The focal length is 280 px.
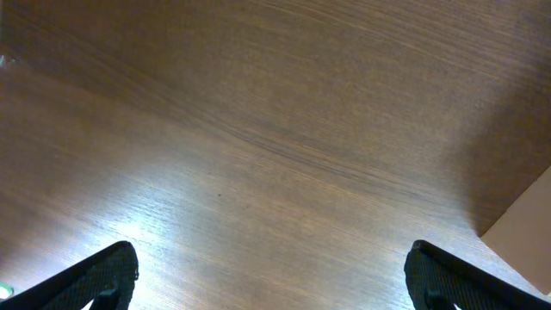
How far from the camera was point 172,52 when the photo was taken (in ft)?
1.165

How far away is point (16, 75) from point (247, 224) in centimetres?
39.5

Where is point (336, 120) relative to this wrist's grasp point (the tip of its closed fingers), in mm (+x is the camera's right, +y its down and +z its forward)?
(73, -76, 243)

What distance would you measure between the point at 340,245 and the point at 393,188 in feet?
0.334

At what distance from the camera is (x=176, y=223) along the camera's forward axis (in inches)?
15.86

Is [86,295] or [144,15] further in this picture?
[144,15]

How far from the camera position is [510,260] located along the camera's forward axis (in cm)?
28.8

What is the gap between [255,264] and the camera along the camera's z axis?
0.395 meters

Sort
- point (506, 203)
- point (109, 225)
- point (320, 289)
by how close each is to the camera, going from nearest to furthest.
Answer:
1. point (506, 203)
2. point (320, 289)
3. point (109, 225)

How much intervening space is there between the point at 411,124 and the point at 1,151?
0.594 meters

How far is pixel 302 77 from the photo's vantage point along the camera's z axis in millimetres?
335

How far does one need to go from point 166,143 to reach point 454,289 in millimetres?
370

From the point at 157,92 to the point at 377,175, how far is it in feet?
0.991

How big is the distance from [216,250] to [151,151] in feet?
0.547

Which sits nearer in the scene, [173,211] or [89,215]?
[173,211]

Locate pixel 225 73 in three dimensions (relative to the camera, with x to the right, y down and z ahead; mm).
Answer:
(-65, -103, 350)

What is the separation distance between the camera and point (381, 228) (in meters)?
0.355

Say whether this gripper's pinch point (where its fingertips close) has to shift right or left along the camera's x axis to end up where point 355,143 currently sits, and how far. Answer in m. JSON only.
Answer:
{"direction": "right", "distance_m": 0.097}

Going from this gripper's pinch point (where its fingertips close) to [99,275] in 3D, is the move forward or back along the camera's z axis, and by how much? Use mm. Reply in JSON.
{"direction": "back", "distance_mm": 20}

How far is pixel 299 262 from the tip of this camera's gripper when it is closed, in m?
0.310

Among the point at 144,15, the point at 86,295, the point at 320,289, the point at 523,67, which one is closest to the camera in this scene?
the point at 86,295

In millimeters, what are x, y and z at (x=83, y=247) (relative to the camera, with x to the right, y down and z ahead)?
(-308, 146, 439)

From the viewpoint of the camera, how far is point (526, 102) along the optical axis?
302mm

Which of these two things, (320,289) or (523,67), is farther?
(320,289)

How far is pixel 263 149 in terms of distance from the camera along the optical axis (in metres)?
0.360

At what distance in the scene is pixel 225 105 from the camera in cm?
35.7

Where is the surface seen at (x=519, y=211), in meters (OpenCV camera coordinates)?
(0.278, 0.064, 0.316)
